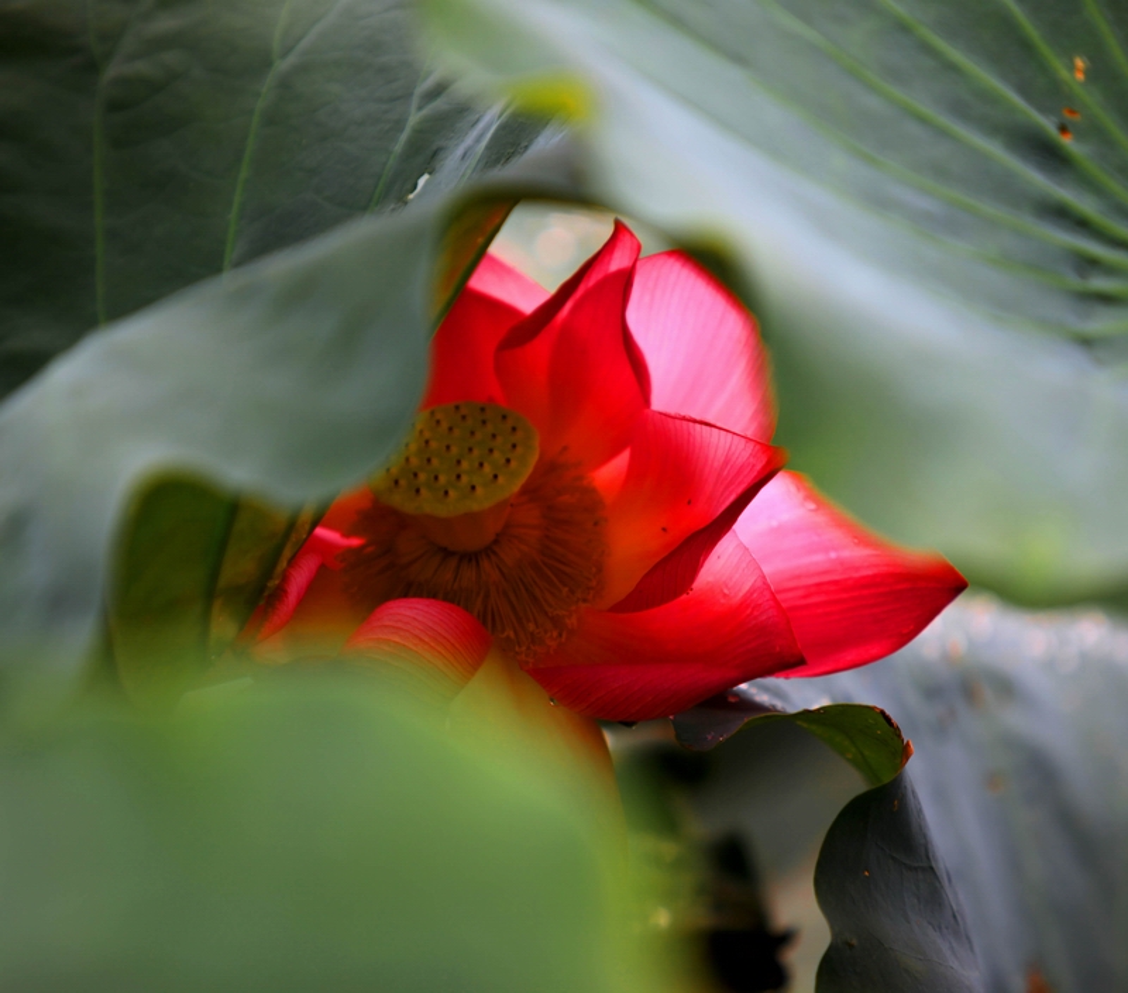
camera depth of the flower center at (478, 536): 13.4 in.
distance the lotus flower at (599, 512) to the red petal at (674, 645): 1.4 in.
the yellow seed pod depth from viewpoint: 12.8 in.
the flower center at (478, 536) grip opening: 2.0 in.
